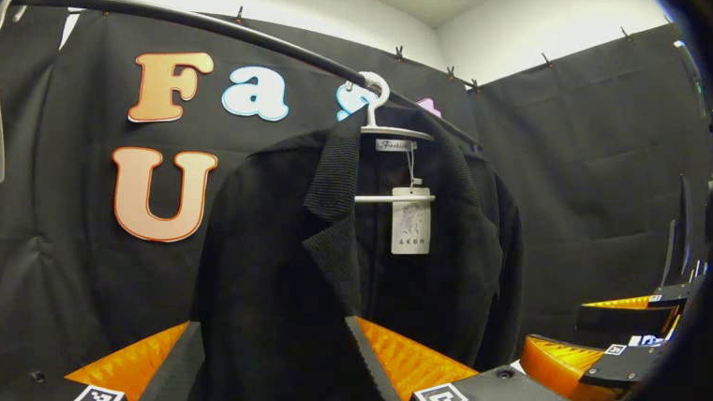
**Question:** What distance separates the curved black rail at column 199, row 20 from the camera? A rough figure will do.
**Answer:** 21 centimeters.

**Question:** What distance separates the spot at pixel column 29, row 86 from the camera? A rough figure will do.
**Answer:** 41 centimeters.

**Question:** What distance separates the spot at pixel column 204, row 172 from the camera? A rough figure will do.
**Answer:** 73 centimeters.

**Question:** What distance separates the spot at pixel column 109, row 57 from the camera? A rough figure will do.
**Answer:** 60 centimeters.

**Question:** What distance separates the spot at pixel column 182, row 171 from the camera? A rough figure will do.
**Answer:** 71 centimeters.

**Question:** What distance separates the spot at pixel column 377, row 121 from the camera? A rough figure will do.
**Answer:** 36 centimeters.

